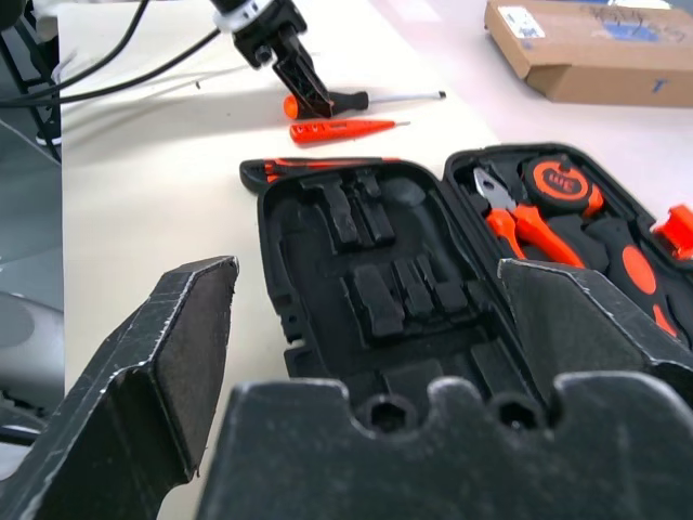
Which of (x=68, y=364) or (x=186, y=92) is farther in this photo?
(x=186, y=92)

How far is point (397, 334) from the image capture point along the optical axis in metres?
0.26

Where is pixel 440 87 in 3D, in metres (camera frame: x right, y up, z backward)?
(0.110, 0.190, -0.479)

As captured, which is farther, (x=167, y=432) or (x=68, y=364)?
(x=68, y=364)

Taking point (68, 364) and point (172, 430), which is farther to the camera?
point (68, 364)

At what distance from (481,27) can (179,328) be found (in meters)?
0.65

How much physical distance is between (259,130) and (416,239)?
19.8 centimetres

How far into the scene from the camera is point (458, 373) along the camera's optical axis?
0.24 m

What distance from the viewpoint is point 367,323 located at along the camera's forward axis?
259mm

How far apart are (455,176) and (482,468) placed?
0.32m

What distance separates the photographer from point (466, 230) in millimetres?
299

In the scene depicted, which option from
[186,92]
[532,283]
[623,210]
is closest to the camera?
[532,283]

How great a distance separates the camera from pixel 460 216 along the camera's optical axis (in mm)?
308

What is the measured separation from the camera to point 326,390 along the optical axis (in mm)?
53

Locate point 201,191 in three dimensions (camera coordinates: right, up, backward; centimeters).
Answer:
(-11.5, 5.4, -35.1)

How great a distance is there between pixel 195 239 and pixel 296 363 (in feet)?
0.45

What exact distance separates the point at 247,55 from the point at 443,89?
0.741 feet

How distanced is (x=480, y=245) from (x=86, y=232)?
11.27 inches

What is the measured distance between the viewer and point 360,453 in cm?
4.5

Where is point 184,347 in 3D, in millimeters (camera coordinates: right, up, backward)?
(-25, -14, -68)

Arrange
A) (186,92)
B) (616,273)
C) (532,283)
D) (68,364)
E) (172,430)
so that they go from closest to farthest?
(172,430) < (532,283) < (68,364) < (616,273) < (186,92)

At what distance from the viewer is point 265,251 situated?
0.28 meters

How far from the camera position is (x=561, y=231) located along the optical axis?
312 mm
